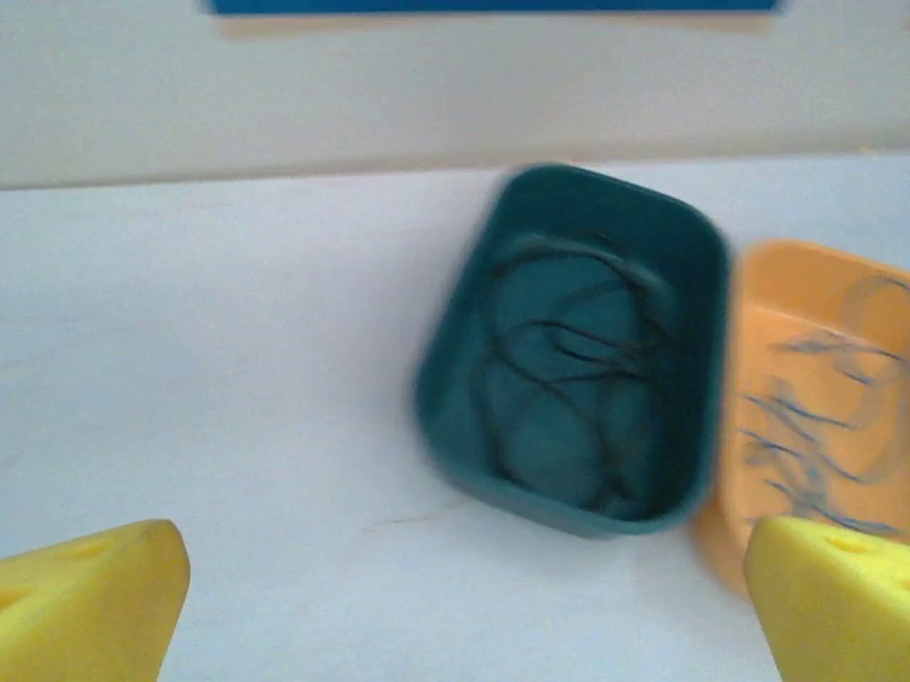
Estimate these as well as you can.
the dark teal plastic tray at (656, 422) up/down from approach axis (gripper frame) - 13.3 cm down.
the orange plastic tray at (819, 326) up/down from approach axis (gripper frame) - 9.8 cm down.
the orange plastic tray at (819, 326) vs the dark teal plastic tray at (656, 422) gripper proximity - The dark teal plastic tray.
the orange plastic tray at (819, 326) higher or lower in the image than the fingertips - Higher.
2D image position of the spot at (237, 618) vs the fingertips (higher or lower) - Lower.
